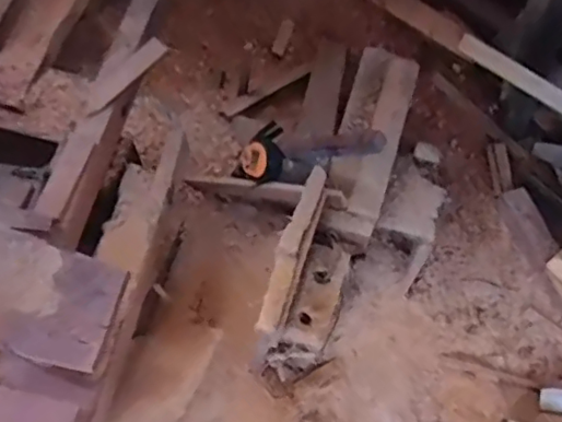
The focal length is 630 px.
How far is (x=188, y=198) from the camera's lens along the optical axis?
3.919 ft

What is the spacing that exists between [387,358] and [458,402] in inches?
6.63

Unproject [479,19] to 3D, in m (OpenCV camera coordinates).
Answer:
(0.486, -0.461, 1.599)

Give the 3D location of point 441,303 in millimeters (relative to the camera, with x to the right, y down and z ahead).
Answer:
(345, 200, 1335)

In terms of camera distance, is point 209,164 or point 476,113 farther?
point 476,113

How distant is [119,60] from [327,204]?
0.42m

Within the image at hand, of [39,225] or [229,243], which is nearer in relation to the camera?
[39,225]

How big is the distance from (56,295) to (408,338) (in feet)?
2.34

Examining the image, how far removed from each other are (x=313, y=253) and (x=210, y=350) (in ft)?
0.83

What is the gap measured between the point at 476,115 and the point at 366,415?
757 millimetres

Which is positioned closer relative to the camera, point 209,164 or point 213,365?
point 213,365

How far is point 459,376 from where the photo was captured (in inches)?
48.97

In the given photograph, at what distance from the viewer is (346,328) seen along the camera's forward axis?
4.215ft

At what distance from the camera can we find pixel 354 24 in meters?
1.65

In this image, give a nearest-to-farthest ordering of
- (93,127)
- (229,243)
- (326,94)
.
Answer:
1. (93,127)
2. (229,243)
3. (326,94)

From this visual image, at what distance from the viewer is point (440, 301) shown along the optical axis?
133.6 centimetres

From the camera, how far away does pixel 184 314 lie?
1.11 metres

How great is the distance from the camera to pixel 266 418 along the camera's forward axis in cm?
113.6

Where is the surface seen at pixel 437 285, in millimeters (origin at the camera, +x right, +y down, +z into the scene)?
(339, 164, 1346)

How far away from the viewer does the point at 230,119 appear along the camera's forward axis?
4.213 feet

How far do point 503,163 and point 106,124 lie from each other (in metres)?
0.90

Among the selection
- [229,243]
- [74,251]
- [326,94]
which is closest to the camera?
[74,251]

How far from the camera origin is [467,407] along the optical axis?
1.23m
